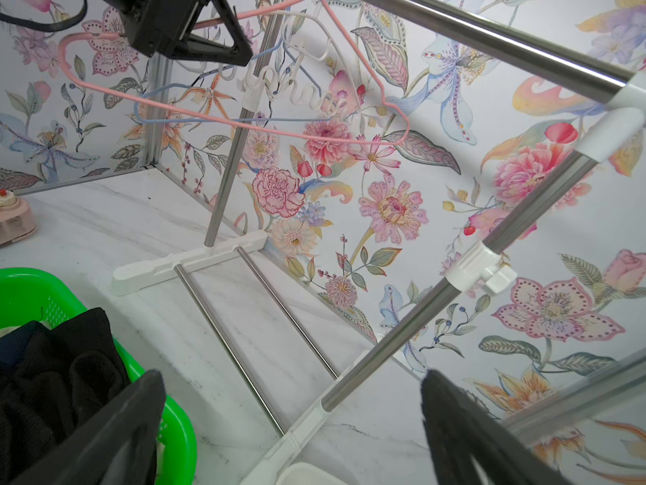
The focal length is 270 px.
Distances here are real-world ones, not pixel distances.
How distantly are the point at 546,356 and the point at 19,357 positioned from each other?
874 millimetres

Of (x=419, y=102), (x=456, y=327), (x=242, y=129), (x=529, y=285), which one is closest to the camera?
(x=242, y=129)

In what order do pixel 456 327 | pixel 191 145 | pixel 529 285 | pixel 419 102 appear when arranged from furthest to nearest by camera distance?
pixel 191 145 → pixel 456 327 → pixel 529 285 → pixel 419 102

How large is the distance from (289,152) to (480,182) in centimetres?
41.8

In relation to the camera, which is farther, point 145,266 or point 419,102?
point 419,102

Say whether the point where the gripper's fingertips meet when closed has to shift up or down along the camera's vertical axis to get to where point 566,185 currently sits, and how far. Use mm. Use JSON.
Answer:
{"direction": "up", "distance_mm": 94}

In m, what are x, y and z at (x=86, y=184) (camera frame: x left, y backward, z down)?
(0.598, -0.612, -0.137)

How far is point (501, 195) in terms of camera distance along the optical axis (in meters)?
0.558

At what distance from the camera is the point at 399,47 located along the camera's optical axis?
524 millimetres

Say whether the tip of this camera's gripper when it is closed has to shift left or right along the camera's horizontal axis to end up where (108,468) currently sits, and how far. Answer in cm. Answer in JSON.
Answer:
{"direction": "left", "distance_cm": 4.8}

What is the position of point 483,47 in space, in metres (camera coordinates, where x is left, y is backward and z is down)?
(-0.151, -0.272, -0.173)

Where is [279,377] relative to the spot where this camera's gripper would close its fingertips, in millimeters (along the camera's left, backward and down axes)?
(76, -431, 196)

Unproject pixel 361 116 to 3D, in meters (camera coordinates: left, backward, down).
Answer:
(-0.079, -0.589, -0.254)

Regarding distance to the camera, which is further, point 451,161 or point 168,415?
point 451,161

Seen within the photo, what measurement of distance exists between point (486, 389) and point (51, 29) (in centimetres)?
119.6

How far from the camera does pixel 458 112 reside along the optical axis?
0.533 meters

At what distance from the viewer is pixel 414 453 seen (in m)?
0.569

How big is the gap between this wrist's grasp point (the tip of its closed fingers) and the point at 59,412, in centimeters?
29.8

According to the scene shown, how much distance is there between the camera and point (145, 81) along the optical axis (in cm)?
68.3

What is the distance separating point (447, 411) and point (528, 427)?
77.6cm

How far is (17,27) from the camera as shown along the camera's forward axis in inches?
16.66

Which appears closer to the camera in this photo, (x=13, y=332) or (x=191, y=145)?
(x=13, y=332)

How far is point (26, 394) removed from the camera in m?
0.232

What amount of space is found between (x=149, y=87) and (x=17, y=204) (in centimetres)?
45.4

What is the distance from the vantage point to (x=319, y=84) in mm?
594

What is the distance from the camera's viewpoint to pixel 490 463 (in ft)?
0.238

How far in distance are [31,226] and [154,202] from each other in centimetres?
26.3
